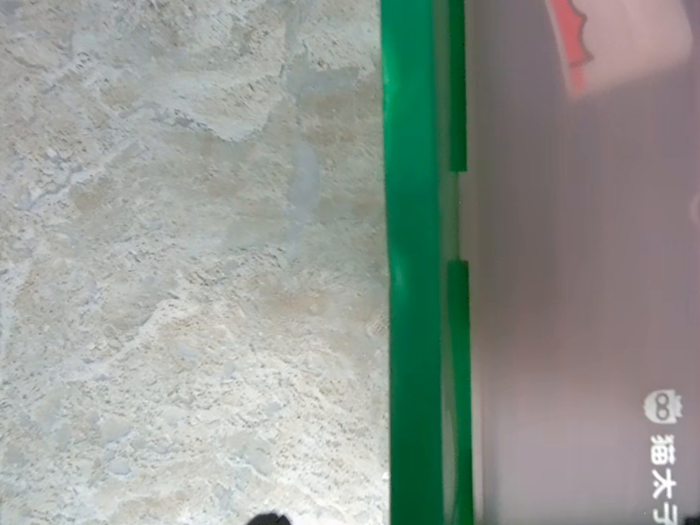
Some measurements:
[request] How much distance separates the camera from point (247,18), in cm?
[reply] It's about 18.3 centimeters away.
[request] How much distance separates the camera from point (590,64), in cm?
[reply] It's about 12.8 centimeters away.
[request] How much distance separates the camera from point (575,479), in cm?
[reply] It's about 12.9 centimeters away.
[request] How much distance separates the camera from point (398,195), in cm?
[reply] It's about 10.2 centimeters away.
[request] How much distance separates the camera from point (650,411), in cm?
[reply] It's about 12.4 centimeters away.
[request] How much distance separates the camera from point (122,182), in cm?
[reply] It's about 19.5 centimeters away.
